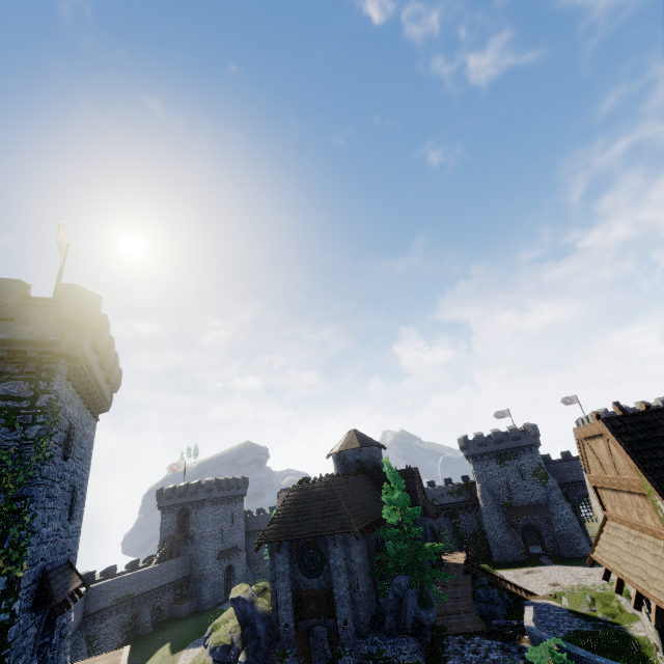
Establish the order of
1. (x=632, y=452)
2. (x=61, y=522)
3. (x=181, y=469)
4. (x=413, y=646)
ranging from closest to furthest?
(x=632, y=452), (x=61, y=522), (x=413, y=646), (x=181, y=469)

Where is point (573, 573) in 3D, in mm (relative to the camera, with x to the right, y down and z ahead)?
(26837, 26837, 36938)

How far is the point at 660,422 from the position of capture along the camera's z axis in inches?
368

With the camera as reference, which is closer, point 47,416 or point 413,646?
point 47,416

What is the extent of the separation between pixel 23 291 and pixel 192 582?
53866 mm

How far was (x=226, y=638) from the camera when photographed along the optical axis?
21.0 m

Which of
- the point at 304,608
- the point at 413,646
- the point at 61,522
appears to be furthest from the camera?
the point at 304,608

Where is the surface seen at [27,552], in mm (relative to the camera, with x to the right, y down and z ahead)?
(-10791, 7813, 11766)

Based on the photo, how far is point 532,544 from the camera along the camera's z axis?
173 feet

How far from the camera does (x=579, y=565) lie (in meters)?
39.6

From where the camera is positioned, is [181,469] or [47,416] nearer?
[47,416]

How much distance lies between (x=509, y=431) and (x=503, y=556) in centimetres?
1714

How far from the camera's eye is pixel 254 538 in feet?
208

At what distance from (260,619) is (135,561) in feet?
127

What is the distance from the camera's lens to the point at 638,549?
31.0 feet

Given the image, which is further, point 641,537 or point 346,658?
point 346,658

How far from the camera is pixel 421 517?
3000cm

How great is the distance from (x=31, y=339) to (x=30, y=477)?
5497 millimetres

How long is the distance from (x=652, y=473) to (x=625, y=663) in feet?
57.0

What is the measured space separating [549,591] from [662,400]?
1266 inches

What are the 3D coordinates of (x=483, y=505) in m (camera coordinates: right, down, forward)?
(22.72, 25.98, 49.62)

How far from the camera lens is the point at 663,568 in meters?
8.18

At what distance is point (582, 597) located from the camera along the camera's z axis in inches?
966
